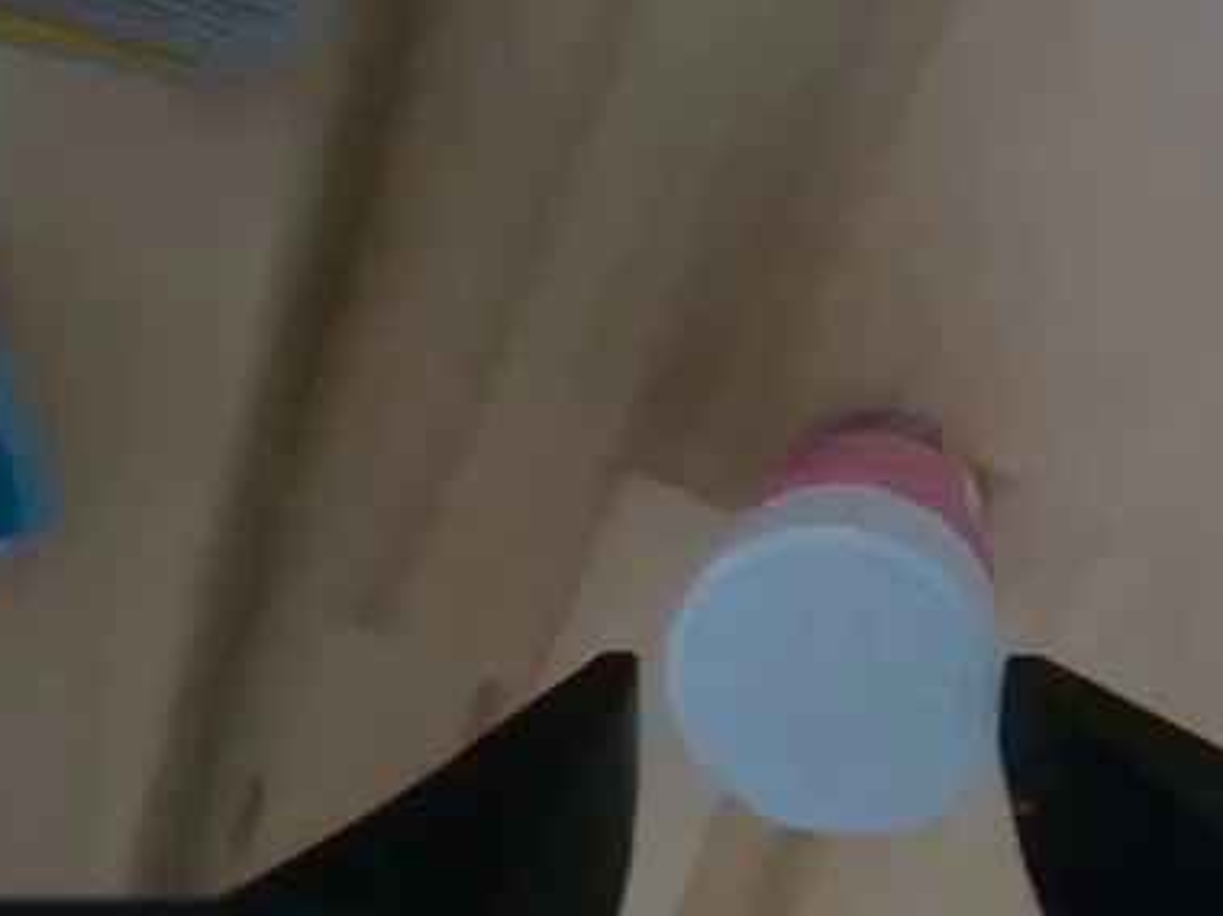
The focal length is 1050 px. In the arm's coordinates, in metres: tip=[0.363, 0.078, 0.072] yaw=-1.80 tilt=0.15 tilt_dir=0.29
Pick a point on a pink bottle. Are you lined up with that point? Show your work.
Pink bottle: pixel (840, 656)
Spot straight below the gripper: (839, 714)
Gap right in the picture: about 0.000 m
Gap up in the picture: about 0.008 m
Picture right, in the arm's axes = (cos(yaw), sin(yaw)) = (cos(-1.80), sin(-1.80)) = (-0.227, -0.974)
Picture up, in the arm's axes = (-sin(yaw), cos(yaw)) = (0.974, -0.227)
Move = gap right * picture right + gap up * picture up = 0.000 * (-0.227, -0.974) + 0.008 * (0.974, -0.227) = (0.008, -0.002) m
Target = tip + move = (0.363, 0.078) + (0.008, -0.002) = (0.371, 0.076) m
Distance to move = sqrt(0.008^2 + (-0.002)^2) = 0.008 m
Lined up (within 0.02 m)? 0.008 < 0.02, so yes
